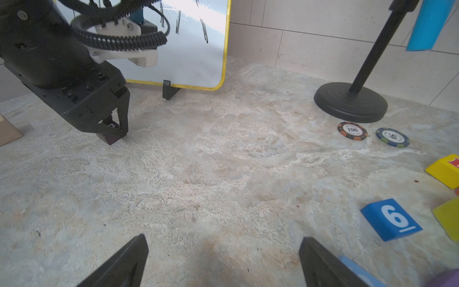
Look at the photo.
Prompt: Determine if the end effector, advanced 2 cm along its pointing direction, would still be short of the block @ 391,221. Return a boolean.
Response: True

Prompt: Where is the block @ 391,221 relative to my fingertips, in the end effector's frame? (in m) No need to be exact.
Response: Right: 0.16 m, down: 0.03 m and forward: 0.05 m.

